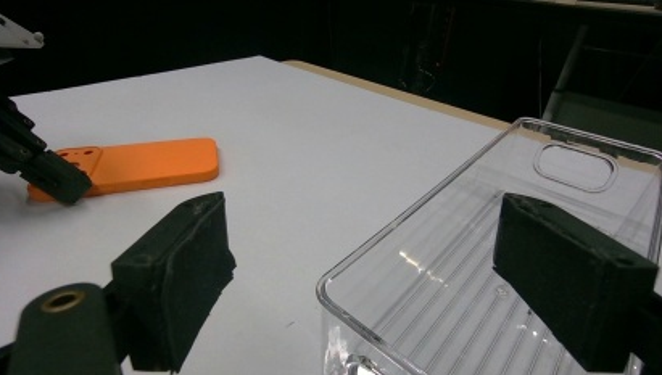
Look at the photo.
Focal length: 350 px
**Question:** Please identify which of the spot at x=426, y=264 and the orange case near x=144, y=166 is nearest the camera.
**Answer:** The closer one is the spot at x=426, y=264.

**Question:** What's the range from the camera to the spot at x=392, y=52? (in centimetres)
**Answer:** It's roughly 177.3 cm from the lens.

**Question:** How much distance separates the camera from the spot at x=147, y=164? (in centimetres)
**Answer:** Somewhere near 32.2 cm.

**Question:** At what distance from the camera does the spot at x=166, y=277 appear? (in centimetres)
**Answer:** The depth is 6.0 cm.

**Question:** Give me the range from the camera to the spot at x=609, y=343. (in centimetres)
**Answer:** The spot at x=609, y=343 sits about 6.6 cm away.

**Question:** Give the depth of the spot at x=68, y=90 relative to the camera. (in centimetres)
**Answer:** 51.0 cm.

